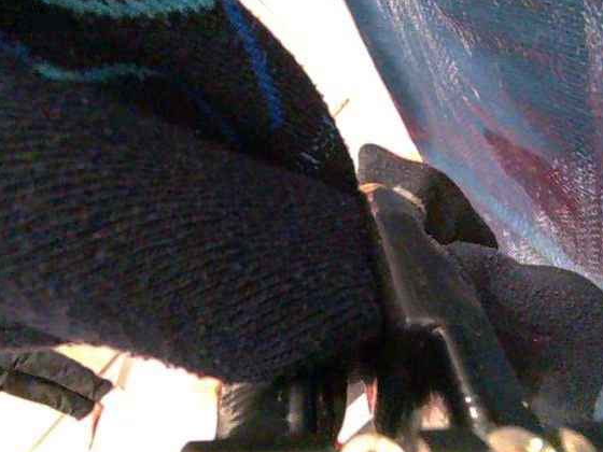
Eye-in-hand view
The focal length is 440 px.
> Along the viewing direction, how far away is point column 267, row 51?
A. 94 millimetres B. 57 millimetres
B
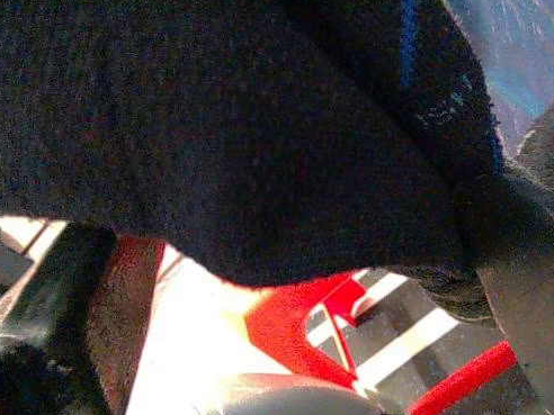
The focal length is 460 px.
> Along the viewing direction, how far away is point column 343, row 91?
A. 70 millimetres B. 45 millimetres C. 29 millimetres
A
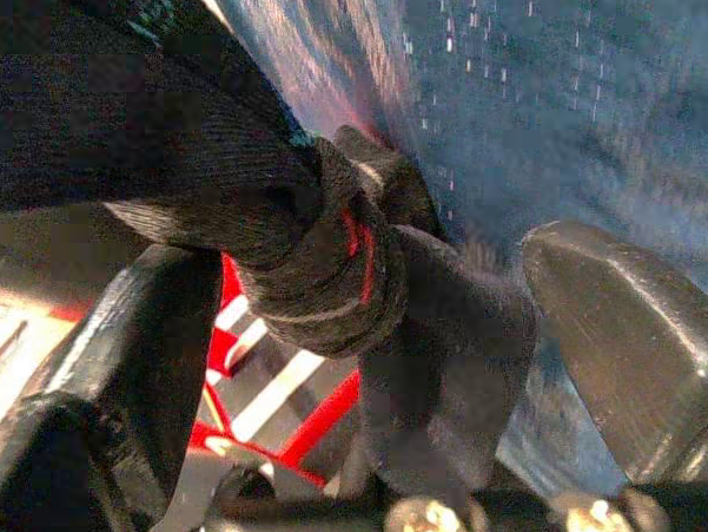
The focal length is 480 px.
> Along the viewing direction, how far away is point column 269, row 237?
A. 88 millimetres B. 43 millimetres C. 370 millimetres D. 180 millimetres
A
